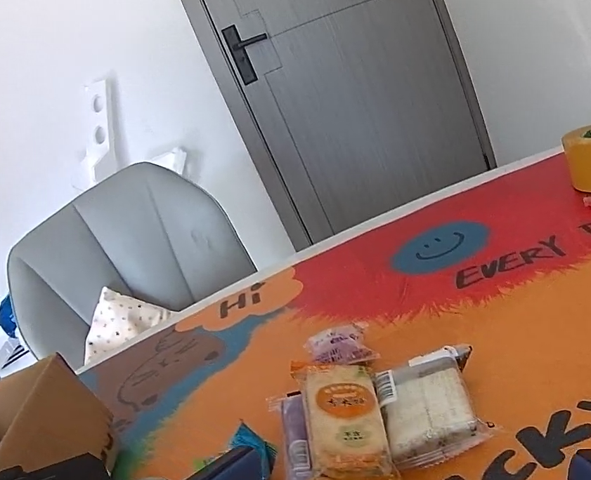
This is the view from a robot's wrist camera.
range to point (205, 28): 1.79 m
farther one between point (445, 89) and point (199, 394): point (445, 89)
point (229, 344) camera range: 0.48 m
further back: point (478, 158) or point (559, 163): point (478, 158)
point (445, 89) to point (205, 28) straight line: 0.92 m
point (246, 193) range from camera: 2.00 m
